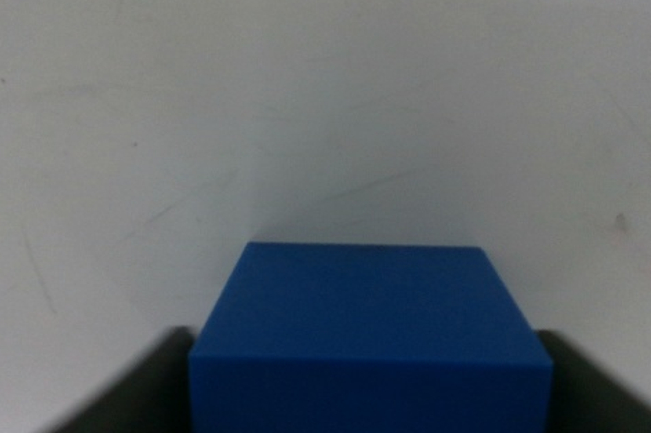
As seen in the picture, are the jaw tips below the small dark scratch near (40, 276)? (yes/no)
Yes
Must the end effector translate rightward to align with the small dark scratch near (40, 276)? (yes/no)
No
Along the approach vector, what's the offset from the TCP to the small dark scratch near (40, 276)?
26 millimeters
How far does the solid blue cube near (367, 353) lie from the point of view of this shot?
91 millimeters
